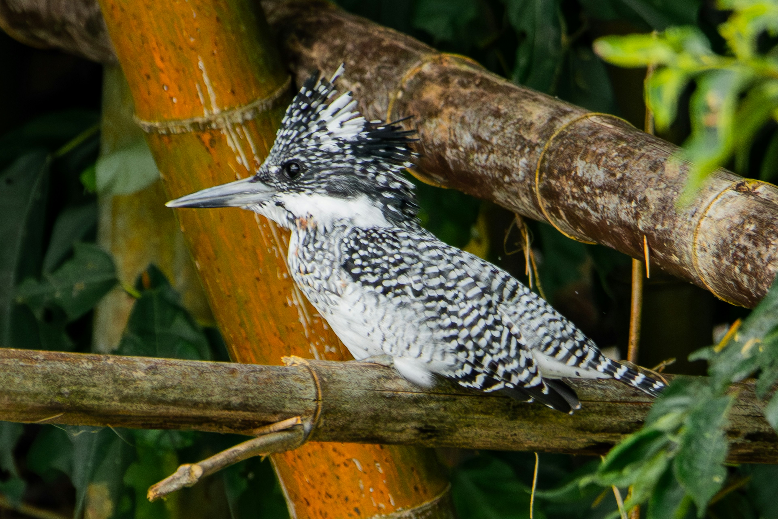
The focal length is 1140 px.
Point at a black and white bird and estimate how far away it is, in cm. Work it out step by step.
Pixel: (401, 264)
Edges: (272, 151), (576, 408)
Span in the image = √((576 − 272)² + (408 − 151)²) = 398 px
Physical span ≈ 30.6 cm
Distance from the camera = focal length × physical span / span in the image = 1140 × 30.6 / 398 = 87.6 cm
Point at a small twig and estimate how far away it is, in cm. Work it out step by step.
Pixel: (227, 460)
Edges: (146, 495), (302, 429)
Span in the image = √((302 − 146)² + (495 − 429)²) = 169 px
Physical span ≈ 10.4 cm
Distance from the camera = focal length × physical span / span in the image = 1140 × 10.4 / 169 = 70.2 cm
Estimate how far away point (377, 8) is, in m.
1.248
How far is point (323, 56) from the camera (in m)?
1.045
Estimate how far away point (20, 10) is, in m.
1.160
